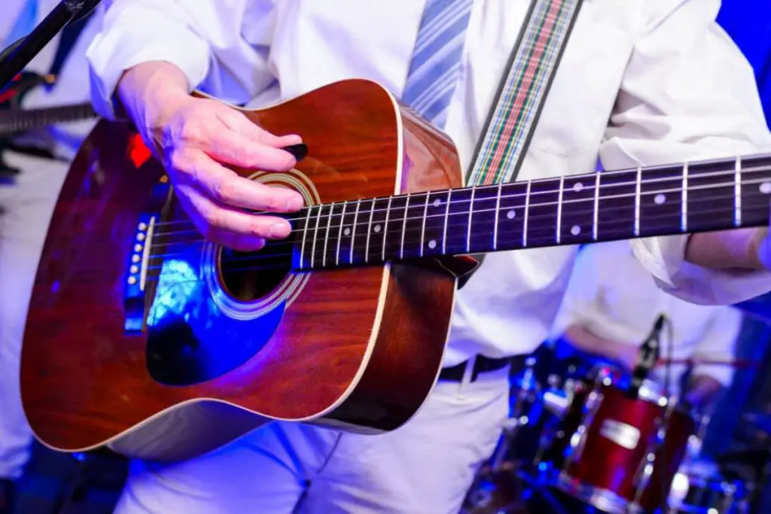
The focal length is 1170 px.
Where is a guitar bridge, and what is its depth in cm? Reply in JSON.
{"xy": [143, 260], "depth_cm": 112.4}
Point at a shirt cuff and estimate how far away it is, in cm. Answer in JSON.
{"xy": [141, 51], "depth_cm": 113.6}
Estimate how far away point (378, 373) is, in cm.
94.0
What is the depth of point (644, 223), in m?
0.832
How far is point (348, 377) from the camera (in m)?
0.933
